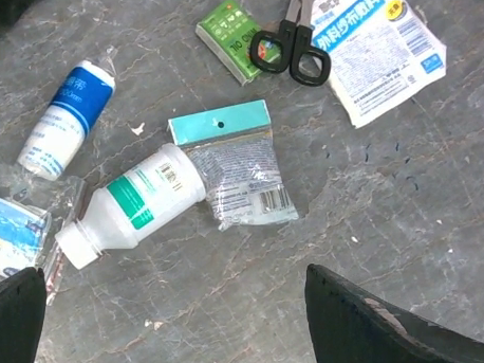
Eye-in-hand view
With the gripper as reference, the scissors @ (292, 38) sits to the right.
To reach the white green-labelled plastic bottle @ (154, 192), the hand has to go left.
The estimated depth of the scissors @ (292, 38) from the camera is 0.336 m.
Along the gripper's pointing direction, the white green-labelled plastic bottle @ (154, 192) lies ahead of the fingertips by 0.119 m.
